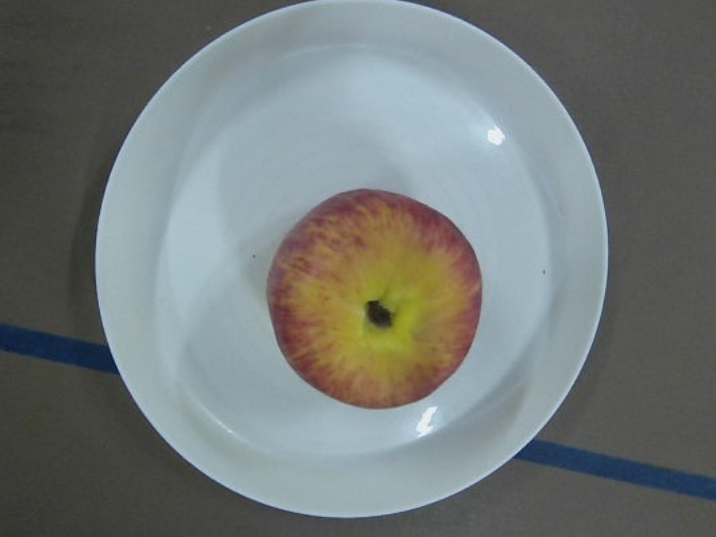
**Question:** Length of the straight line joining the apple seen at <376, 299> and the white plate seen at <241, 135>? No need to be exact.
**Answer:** 8 centimeters

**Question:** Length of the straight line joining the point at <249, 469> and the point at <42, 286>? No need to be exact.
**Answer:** 10 centimeters

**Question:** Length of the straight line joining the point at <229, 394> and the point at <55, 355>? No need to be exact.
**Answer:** 7 centimeters

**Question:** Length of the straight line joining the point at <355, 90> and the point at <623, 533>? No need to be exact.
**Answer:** 21 centimeters

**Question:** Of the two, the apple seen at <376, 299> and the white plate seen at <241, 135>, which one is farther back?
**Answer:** the white plate

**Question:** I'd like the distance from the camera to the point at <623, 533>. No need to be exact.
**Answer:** 27 centimeters

